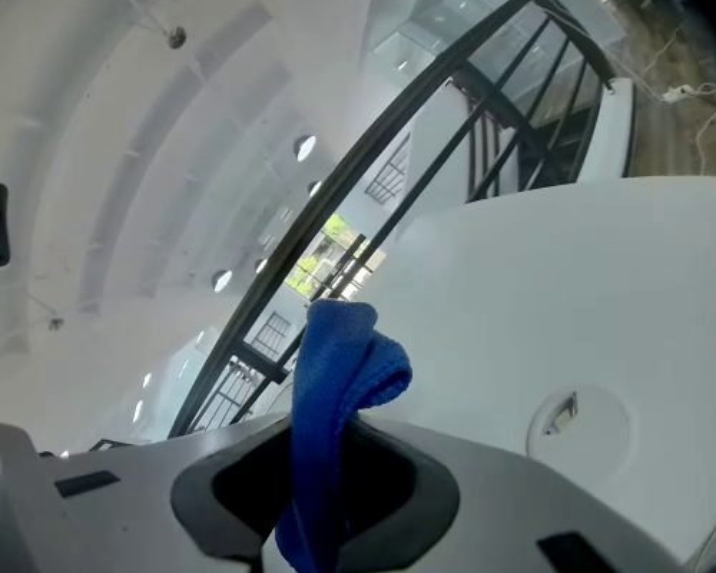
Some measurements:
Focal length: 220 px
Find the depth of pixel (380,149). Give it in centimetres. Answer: Close to 59 centimeters.
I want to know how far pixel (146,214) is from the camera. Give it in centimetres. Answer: Somewhere near 282 centimeters.
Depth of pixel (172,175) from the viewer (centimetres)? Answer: I'd estimate 293 centimeters.
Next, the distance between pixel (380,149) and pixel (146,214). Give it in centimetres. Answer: That's roughly 459 centimeters.
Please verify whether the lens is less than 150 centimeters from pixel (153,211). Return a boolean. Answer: False
